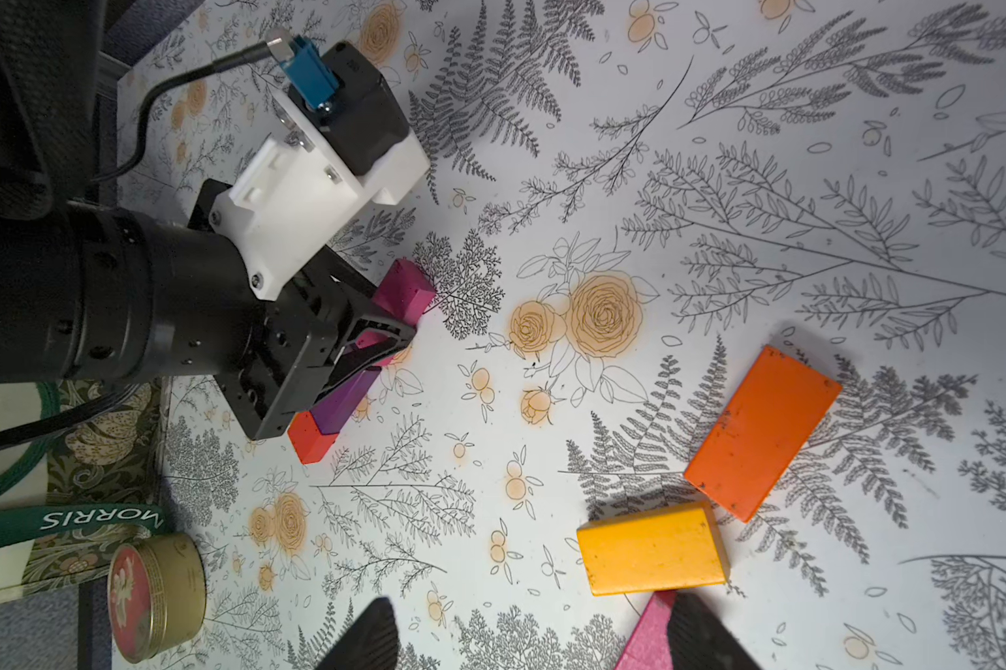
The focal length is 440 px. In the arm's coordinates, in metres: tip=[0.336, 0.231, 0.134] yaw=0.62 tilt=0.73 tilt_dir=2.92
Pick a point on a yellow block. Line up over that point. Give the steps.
Yellow block: at (647, 550)
Spot straight below the gripper: (661, 512)
Offset right in the image ≈ -0.006 m
Offset up in the image ≈ -0.015 m
Image right, in the arm's axes = (cos(yaw), sin(yaw)) = (cos(0.62), sin(0.62)) = (0.814, 0.581)
Image up, in the arm's axes = (-sin(yaw), cos(yaw)) = (-0.581, 0.814)
Move = offset right · image right + offset up · image up = -0.006 · (0.814, 0.581) + (-0.015) · (-0.581, 0.814) = (0.004, -0.016) m
New position = tip + move = (0.336, 0.231) + (0.004, -0.016) = (0.340, 0.215) m
Distance to move = √(0.004² + (-0.016)²) = 0.016 m
Lined up to begin with (within 0.02 m)? 0.016 < 0.02, so yes
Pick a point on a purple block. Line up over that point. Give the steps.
Purple block: at (334, 420)
Spot straight below the gripper: (661, 512)
Offset right in the image ≈ -0.221 m
Offset up in the image ≈ 0.030 m
Image right, in the arm's axes = (cos(yaw), sin(yaw)) = (cos(0.62), sin(0.62)) = (0.814, 0.581)
Image up, in the arm's axes = (-sin(yaw), cos(yaw)) = (-0.581, 0.814)
Move = offset right · image right + offset up · image up = -0.221 · (0.814, 0.581) + 0.030 · (-0.581, 0.814) = (-0.197, -0.104) m
New position = tip + move = (0.336, 0.231) + (-0.197, -0.104) = (0.139, 0.127) m
Distance to move = √((-0.197)² + (-0.104)²) = 0.223 m
Lined up to begin with (within 0.02 m)? 0.223 ≥ 0.02, so no
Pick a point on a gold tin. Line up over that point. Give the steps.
Gold tin: at (155, 588)
Spot straight below the gripper: (661, 512)
Offset right in the image ≈ -0.421 m
Offset up in the image ≈ -0.110 m
Image right, in the arm's axes = (cos(yaw), sin(yaw)) = (cos(0.62), sin(0.62)) = (0.814, 0.581)
Image up, in the arm's axes = (-sin(yaw), cos(yaw)) = (-0.581, 0.814)
Move = offset right · image right + offset up · image up = -0.421 · (0.814, 0.581) + (-0.110) · (-0.581, 0.814) = (-0.279, -0.334) m
New position = tip + move = (0.336, 0.231) + (-0.279, -0.334) = (0.057, -0.103) m
Distance to move = √((-0.279)² + (-0.334)²) = 0.435 m
Lined up to begin with (within 0.02 m)? 0.435 ≥ 0.02, so no
